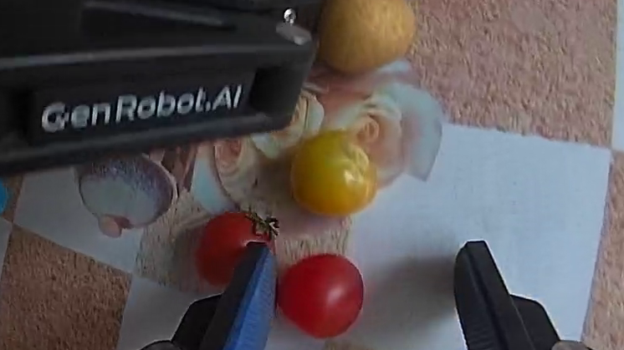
the yellow tomato at (x=333, y=173) span across (centimeters) = 2.2
depth to the red tomato at (x=320, y=296) (centimeters) = 11.7
Distance (the red tomato at (x=320, y=296), the yellow tomato at (x=333, y=173)) (centimeters) = 3.0
